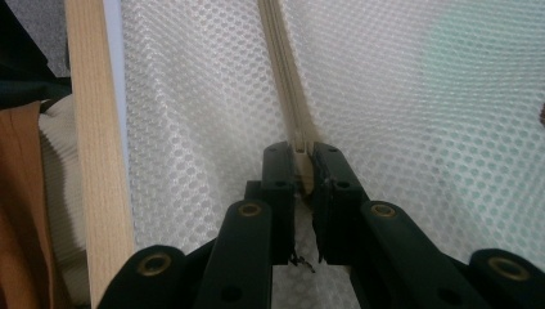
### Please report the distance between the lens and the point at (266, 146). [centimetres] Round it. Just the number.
11

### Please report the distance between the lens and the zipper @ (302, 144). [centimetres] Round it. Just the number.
11

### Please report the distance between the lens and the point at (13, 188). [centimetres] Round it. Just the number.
17

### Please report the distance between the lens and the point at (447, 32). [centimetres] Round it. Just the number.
15

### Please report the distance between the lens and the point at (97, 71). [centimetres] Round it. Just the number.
15

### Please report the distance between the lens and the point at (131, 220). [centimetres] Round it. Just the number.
12

